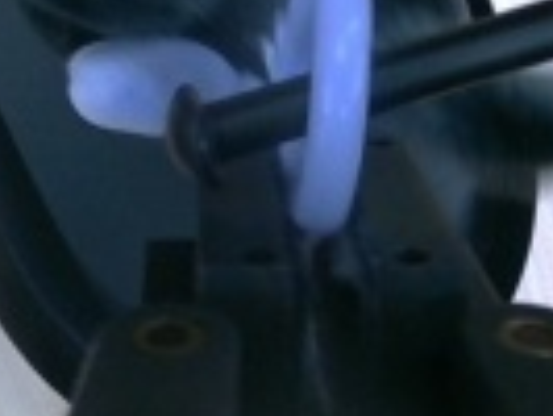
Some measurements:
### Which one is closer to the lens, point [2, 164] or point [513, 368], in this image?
Point [513, 368]

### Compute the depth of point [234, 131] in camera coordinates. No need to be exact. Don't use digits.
Ten centimetres

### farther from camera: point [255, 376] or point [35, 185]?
Point [35, 185]

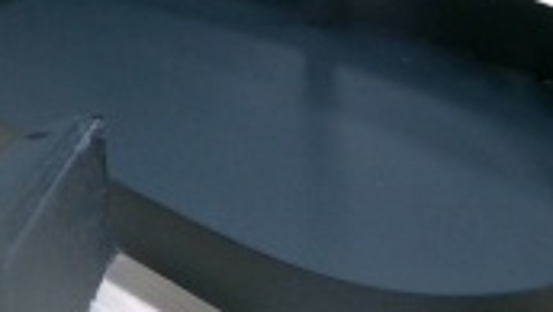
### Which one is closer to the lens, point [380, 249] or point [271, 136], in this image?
Point [380, 249]

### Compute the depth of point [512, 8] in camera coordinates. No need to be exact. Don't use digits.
Twenty-five centimetres

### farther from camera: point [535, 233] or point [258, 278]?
Point [535, 233]

